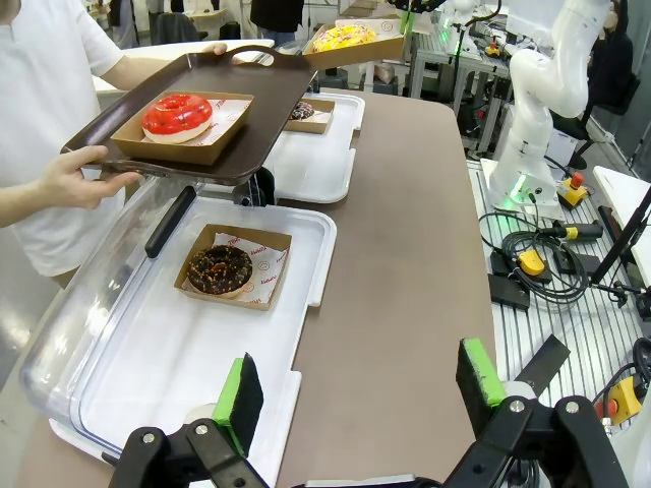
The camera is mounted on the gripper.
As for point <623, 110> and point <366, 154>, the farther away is point <623, 110>.
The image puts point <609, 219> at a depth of 119 cm.
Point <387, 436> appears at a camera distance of 39 cm.
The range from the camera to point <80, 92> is 53 cm.
